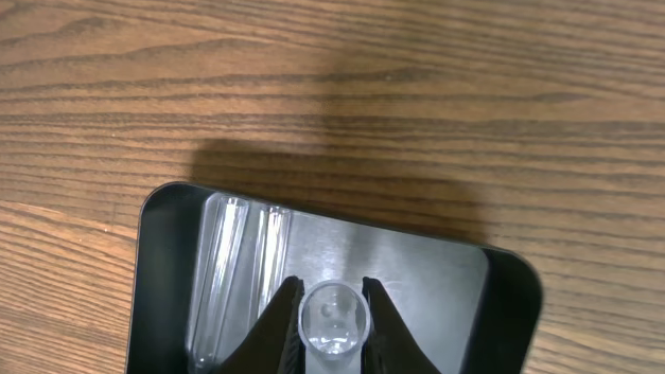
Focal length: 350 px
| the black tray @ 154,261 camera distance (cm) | 17.6 |
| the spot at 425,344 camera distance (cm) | 19.7 |
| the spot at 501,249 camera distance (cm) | 15.6 |
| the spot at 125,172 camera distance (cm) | 21.3 |
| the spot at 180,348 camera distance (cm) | 20.9 |
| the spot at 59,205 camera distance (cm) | 22.2 |
